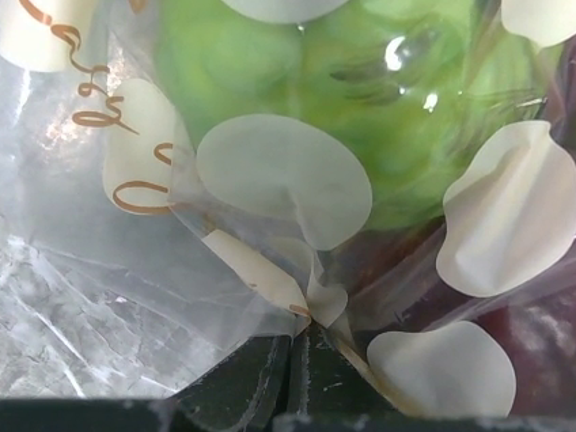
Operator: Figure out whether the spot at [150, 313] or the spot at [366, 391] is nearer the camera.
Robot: The spot at [366, 391].
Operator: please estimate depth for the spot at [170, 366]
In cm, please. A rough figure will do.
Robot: About 17 cm.
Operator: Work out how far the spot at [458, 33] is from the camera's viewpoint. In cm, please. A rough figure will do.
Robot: About 9 cm.
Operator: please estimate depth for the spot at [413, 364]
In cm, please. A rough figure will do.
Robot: About 11 cm.
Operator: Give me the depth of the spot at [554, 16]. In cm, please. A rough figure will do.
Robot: About 9 cm.
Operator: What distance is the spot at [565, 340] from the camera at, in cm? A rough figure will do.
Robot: About 10 cm.
